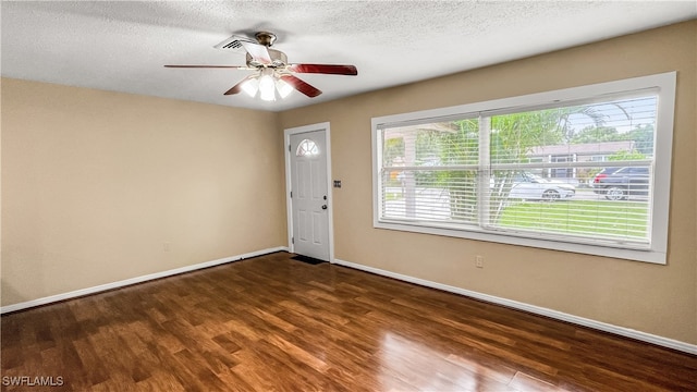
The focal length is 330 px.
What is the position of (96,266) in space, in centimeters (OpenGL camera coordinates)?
(-295, -82, -386)

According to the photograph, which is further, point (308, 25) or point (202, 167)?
point (202, 167)

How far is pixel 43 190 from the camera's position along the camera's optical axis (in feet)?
11.5

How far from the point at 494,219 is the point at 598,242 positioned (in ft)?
2.80

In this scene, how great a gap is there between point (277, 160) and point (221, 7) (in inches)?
145

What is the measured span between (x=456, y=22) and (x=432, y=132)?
61.7 inches

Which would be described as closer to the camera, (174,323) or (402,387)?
(402,387)

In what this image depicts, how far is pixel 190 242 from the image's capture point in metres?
4.62

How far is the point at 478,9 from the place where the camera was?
2.09 m

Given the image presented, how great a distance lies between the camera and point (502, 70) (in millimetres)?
3152

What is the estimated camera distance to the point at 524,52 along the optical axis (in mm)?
2865

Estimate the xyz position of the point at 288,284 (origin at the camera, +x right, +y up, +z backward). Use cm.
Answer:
(-74, -109, -403)

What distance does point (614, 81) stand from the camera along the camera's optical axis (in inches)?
102

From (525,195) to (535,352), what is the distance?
4.53 ft

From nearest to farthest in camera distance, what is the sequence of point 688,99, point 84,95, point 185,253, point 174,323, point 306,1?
point 306,1, point 688,99, point 174,323, point 84,95, point 185,253

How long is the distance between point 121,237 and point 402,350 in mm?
3581

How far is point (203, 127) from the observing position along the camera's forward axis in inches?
185

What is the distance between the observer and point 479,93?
10.8ft

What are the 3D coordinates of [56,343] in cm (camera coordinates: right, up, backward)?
(-242, -122, -272)

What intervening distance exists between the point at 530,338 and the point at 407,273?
5.21ft

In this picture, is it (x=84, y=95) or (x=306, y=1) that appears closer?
(x=306, y=1)

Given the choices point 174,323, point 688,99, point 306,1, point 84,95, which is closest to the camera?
point 306,1

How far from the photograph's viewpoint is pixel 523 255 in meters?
3.15
